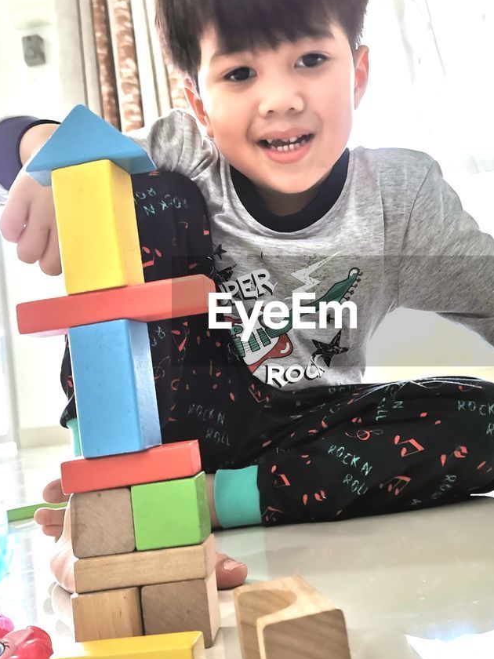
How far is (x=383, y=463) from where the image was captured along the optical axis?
2.95 ft

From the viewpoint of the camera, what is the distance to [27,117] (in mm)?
1101

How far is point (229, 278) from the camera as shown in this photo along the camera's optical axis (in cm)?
104

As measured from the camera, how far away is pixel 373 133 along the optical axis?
2684mm

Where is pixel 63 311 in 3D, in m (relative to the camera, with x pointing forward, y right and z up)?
(0.53, -0.11, 0.01)

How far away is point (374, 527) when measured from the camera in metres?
0.84

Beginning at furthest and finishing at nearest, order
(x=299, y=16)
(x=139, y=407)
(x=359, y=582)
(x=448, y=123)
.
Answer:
(x=448, y=123) → (x=299, y=16) → (x=359, y=582) → (x=139, y=407)

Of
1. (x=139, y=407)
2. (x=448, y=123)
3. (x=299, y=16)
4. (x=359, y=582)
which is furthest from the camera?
(x=448, y=123)

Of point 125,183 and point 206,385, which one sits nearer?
point 125,183

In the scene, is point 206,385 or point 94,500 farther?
point 206,385

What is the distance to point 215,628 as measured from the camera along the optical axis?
0.55m

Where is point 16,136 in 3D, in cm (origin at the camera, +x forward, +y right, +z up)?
(105, -28, 24)

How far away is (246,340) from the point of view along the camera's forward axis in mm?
1024

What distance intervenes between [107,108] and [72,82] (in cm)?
16

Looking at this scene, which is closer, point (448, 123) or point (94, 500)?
point (94, 500)

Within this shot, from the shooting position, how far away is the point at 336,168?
108 centimetres

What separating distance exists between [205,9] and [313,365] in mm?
453

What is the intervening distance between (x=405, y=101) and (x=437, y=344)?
0.77 metres

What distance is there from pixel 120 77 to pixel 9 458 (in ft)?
3.96

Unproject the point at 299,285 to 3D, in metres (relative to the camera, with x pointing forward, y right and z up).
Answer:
(1.04, 0.06, 0.05)

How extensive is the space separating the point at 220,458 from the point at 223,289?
8.0 inches

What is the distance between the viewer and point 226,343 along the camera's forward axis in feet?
3.35

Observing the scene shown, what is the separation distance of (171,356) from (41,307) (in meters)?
0.40
